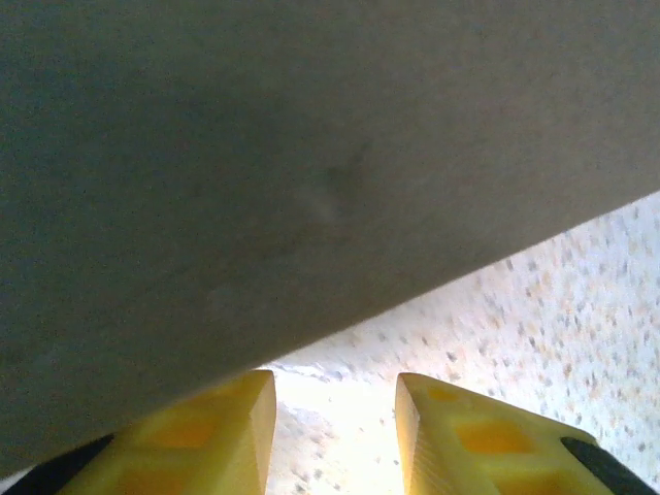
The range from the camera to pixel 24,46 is 68 mm.
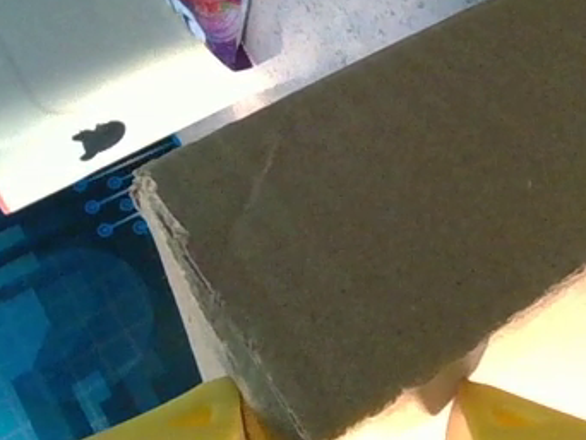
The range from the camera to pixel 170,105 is 526 mm.
